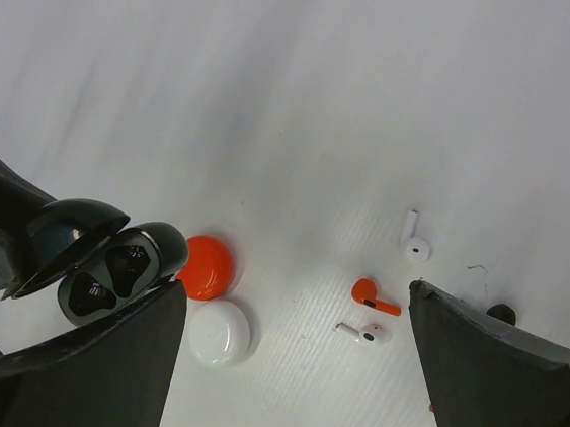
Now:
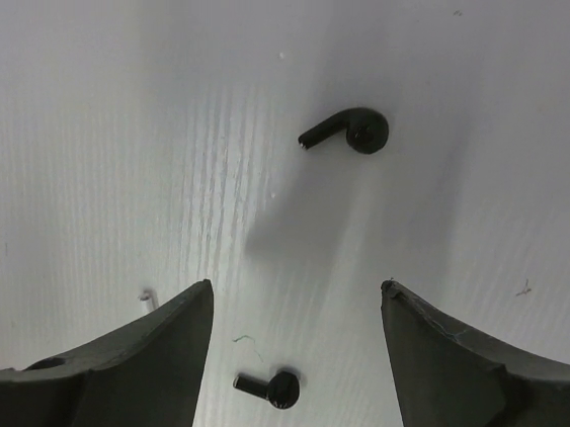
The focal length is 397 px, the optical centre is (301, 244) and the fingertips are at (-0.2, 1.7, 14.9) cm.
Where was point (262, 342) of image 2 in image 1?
[492, 274]
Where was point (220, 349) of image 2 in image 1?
[455, 273]
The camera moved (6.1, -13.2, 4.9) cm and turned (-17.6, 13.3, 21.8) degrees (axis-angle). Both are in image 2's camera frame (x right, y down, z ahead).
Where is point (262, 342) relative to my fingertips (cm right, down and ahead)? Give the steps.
In image 1: (492, 274)
Lens distortion: small
Without the rotation = (492, 274) rotated by (17.6, -13.3, -21.8) degrees = (371, 100)
Disparity in y = 100 - 342 = -242 px
Pixels from centre = 100 - 244 = -144 px
Depth = (focal length * move down - pixels from centre * move ahead) / disparity = (397 * (-13.2) - (-144) * 4.9) / (-242) = (-5240.4 - (-705.6)) / (-242) = -4534.8 / (-242) = 18.7 cm
Right of the camera = (x - centre x) * depth / focal length = (262 - 301) * 18.7 / 397 = -1.8 cm
Down from the camera = (y - centre y) * depth / focal length = (342 - 244) * 18.7 / 397 = 4.6 cm
Offset = (right, down, depth) - fingertips = (-1.8, 4.6, 18.7) - (-0.2, 1.7, 14.9) = (-1.6, 2.9, 3.8) cm
Is that point where the fingertips would close? no
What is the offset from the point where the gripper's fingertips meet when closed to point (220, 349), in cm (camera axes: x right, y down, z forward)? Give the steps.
In image 1: (455, 273)
Lens distortion: small
Without the rotation = (455, 273) rotated by (17.6, -13.3, -21.8) degrees = (339, 112)
Disparity in y = 112 - 349 = -237 px
Pixels from centre = 112 - 244 = -132 px
Depth = (focal length * move down - pixels from centre * move ahead) / disparity = (397 * (-13.2) - (-132) * 4.9) / (-237) = (-5240.4 - (-646.8)) / (-237) = -4593.6 / (-237) = 19.4 cm
Right of the camera = (x - centre x) * depth / focal length = (220 - 301) * 19.4 / 397 = -4.0 cm
Down from the camera = (y - centre y) * depth / focal length = (349 - 244) * 19.4 / 397 = 5.1 cm
Offset = (right, down, depth) - fingertips = (-4.0, 5.1, 19.4) - (-0.2, 1.7, 14.9) = (-3.8, 3.4, 4.5) cm
Is that point where the fingertips would close? no
